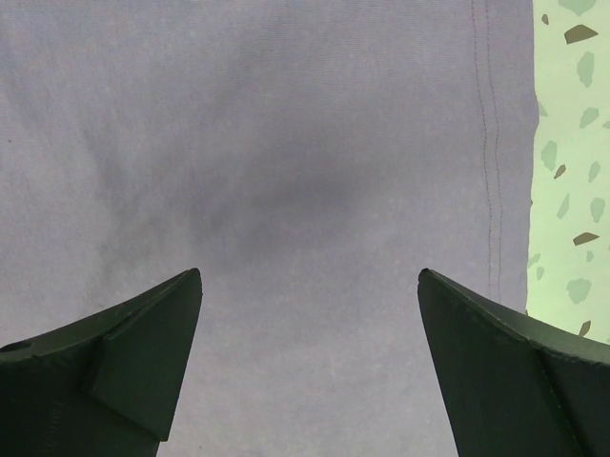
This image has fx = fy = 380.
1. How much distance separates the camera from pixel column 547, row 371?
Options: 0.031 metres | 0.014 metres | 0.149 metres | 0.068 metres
0.068 metres
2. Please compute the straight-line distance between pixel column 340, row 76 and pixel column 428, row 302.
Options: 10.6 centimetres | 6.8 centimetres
10.6 centimetres
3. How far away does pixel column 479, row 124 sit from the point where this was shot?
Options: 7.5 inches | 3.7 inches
7.5 inches
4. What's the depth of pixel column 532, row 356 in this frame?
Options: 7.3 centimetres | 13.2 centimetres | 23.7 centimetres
7.3 centimetres
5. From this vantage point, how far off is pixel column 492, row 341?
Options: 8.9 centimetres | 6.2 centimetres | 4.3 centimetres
8.9 centimetres
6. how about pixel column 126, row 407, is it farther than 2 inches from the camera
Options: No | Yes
Yes
